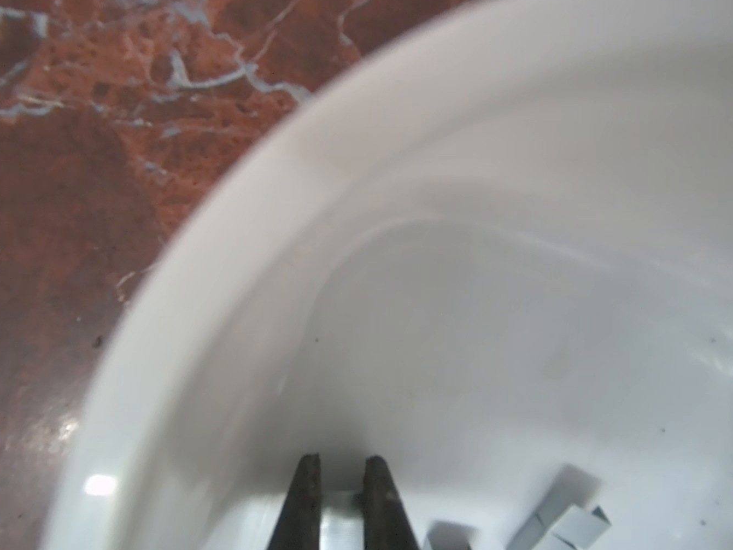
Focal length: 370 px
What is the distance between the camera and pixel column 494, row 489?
103 mm.
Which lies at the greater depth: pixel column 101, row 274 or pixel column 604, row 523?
Pixel column 604, row 523.
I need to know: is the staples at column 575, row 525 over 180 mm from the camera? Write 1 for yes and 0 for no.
0
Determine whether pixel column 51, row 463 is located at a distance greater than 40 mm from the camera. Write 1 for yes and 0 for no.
1
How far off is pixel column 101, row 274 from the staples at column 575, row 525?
136 mm.
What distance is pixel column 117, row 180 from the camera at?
81 mm.
